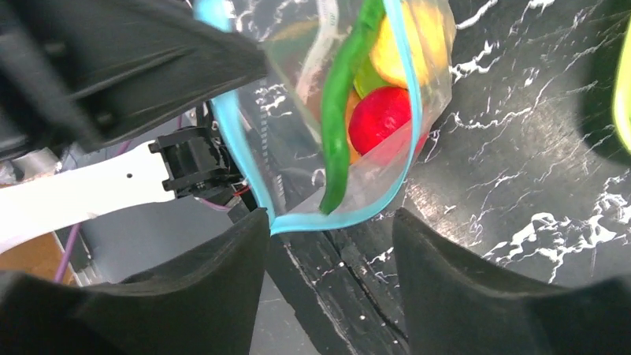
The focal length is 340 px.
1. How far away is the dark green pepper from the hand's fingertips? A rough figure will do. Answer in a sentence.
From the end effector fingertips to the dark green pepper it is 0.05 meters.
